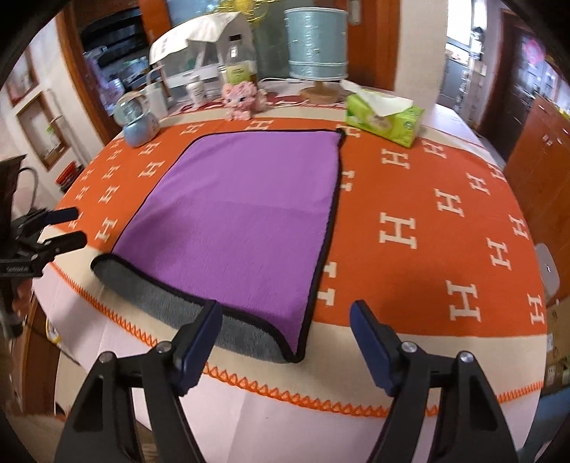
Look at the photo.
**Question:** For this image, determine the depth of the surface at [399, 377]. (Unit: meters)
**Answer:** That's 0.061 m.

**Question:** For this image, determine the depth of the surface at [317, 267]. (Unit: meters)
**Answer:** That's 0.211 m.

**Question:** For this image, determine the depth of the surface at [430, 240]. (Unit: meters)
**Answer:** That's 0.217 m.

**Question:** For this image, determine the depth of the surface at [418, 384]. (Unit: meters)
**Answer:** That's 0.051 m.

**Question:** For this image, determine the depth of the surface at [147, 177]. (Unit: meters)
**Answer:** That's 0.338 m.

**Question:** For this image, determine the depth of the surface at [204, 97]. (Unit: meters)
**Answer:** That's 0.498 m.

